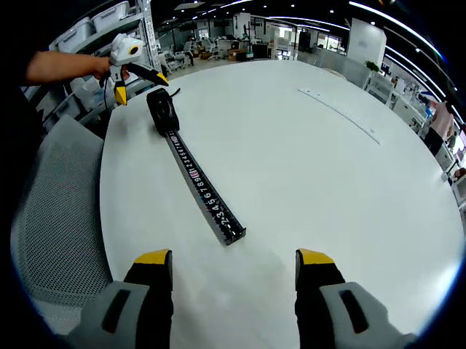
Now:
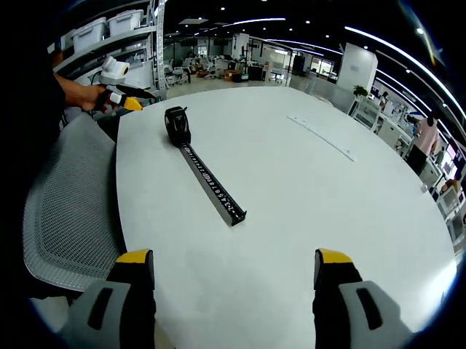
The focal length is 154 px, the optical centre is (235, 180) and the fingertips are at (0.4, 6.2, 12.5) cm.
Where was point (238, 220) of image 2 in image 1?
[235, 238]
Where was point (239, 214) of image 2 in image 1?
[236, 230]
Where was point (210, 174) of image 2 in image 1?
[199, 170]
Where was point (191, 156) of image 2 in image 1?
[178, 147]
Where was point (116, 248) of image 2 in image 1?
[102, 269]
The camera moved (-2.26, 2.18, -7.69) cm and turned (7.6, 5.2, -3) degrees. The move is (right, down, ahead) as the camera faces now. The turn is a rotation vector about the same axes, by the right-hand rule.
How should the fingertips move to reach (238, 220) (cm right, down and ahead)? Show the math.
Match in image 1: (235, 238)
Lens distortion: small
With the camera's turn undone = (235, 238) rotated by (-7.6, -5.2, 3) degrees = (217, 263)
Disparity in y = 263 - 220 = 43 px
Pixels from centre = 263 - 180 = 83 px
Depth = (focal length · move down - pixels from centre · move ahead) / disparity = (154 · 2.18 - 83 · (-7.69)) / 43 = (335.72 - (-638.27)) / 43 = 973.99 / 43 = 22.7 cm
Right of the camera ≈ 0.5 cm
Down from the camera ≈ 6.1 cm
Offset = (right, down, depth) - fingertips = (0.5, 6.1, 22.7) - (0.4, 6.2, 12.5) = (0.1, -0.1, 10.2) cm
Is that point where the fingertips would close? no
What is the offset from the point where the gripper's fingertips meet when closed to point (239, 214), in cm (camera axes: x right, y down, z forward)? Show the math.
Match in image 1: (236, 230)
Lens distortion: small
With the camera's turn undone = (236, 230) rotated by (-7.6, -5.2, 3) degrees = (218, 254)
Disparity in y = 254 - 214 = 40 px
Pixels from centre = 254 - 180 = 74 px
Depth = (focal length · move down - pixels from centre · move ahead) / disparity = (154 · 2.18 - 74 · (-7.69)) / 40 = (335.72 - (-569.06)) / 40 = 904.78 / 40 = 22.6 cm
Right of the camera = (x - centre x) · depth / focal length = (239 - 235) · 22.6 / 154 = 0.6 cm
Down from the camera = (y - centre y) · depth / focal length = (214 - 180) · 22.6 / 154 = 5.0 cm
Offset = (right, down, depth) - fingertips = (0.6, 5.0, 22.6) - (0.4, 6.2, 12.5) = (0.2, -1.2, 10.1) cm
Is that point where the fingertips would close? no
